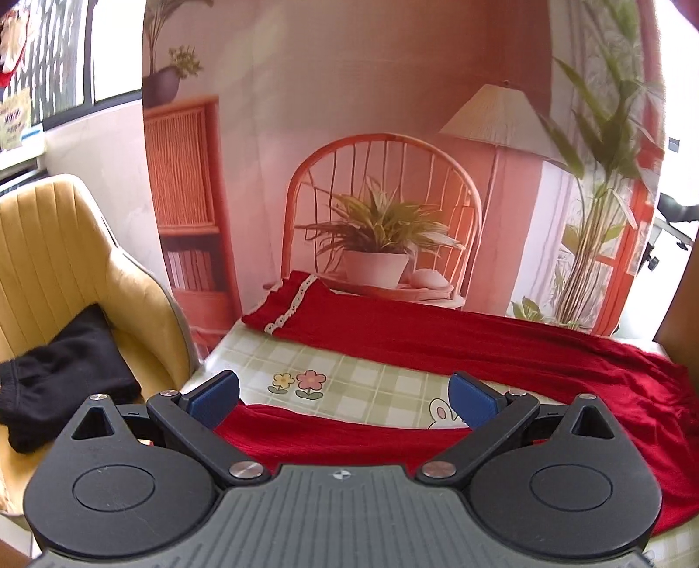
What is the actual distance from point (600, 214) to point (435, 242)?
15.70 inches

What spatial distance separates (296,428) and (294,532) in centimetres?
37.6

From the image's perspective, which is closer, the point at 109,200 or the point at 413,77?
the point at 413,77

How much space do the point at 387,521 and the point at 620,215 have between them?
0.834m

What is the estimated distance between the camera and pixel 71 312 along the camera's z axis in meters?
0.542

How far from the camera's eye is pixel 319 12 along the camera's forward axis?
439 mm

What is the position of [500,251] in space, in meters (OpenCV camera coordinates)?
(0.333, -0.098, 0.639)

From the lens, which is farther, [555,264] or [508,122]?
[555,264]

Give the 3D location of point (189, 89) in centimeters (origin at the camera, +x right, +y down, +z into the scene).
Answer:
(-31.2, -42.6, 52.8)

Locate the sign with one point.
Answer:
(15, 118)

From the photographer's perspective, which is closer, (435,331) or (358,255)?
(435,331)

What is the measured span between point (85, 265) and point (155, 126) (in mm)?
336

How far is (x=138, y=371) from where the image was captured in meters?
0.526

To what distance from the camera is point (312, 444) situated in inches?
15.04

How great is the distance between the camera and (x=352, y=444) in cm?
38.1

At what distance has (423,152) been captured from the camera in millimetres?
561

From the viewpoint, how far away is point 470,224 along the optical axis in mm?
620

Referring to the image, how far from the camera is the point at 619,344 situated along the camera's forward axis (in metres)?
0.466
